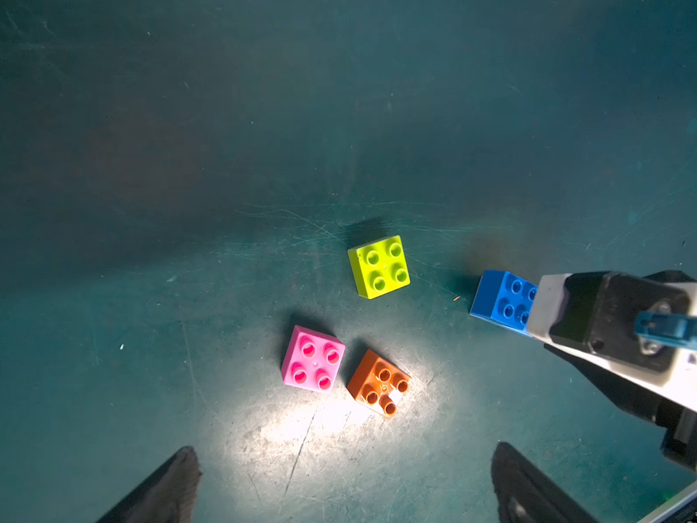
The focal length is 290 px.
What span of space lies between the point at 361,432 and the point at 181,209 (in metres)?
0.18

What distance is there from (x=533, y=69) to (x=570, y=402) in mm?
277

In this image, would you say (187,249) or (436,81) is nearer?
(187,249)

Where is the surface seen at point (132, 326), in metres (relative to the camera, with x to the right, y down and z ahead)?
(-0.122, 0.034, 0.164)

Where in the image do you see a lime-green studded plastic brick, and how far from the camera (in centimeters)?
(379, 266), 18.7 centimeters

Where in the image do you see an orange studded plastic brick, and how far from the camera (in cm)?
(379, 382), 19.4 cm

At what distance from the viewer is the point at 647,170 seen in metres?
0.28

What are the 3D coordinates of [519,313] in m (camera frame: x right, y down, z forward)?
(0.118, 0.034, 0.201)

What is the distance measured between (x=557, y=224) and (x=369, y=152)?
0.18 metres

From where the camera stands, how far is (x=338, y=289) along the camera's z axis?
19.8 centimetres

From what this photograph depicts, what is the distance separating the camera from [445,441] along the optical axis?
23.5 centimetres

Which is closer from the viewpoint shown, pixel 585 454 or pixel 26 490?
pixel 26 490

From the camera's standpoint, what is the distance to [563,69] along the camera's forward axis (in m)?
0.24

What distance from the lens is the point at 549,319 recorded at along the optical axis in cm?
13.1

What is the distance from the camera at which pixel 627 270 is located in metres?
0.28

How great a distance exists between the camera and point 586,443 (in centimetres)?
28.8

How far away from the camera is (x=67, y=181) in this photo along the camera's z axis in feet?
0.49

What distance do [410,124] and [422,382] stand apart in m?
0.18

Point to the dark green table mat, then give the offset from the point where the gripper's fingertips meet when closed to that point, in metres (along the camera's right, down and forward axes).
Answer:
(113, 157), offset (-0.124, -0.104, 0.062)

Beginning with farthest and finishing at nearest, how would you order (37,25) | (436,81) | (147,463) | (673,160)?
(673,160) → (436,81) → (147,463) → (37,25)
